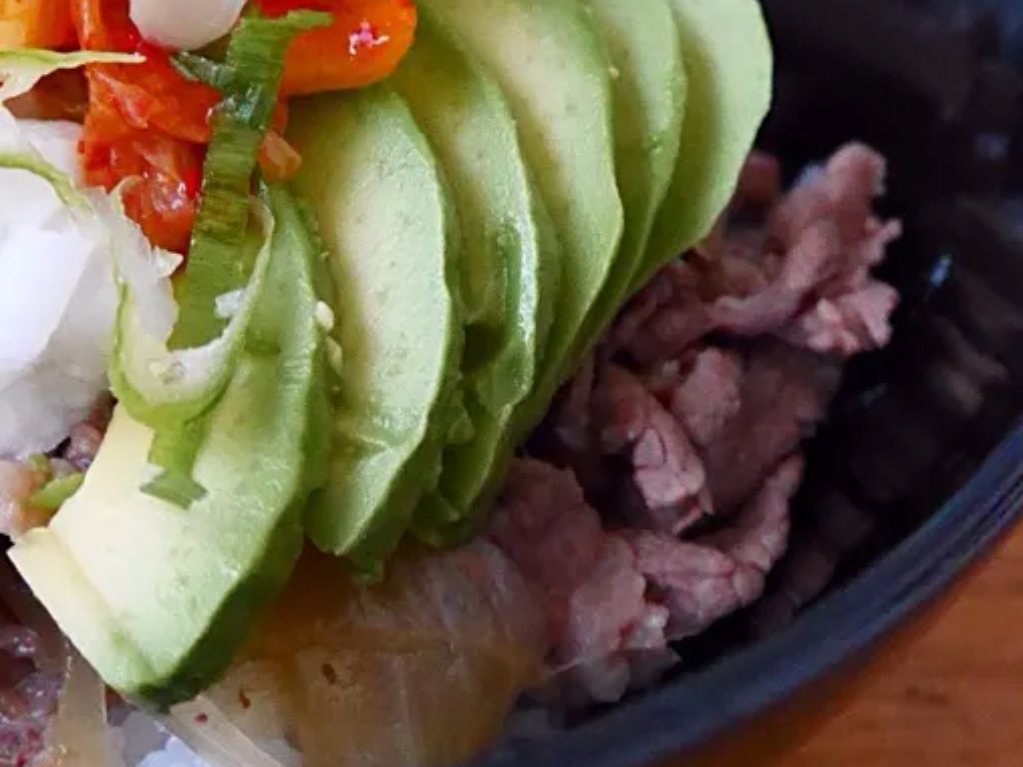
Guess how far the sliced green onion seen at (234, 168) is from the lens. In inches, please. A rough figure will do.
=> 11 in
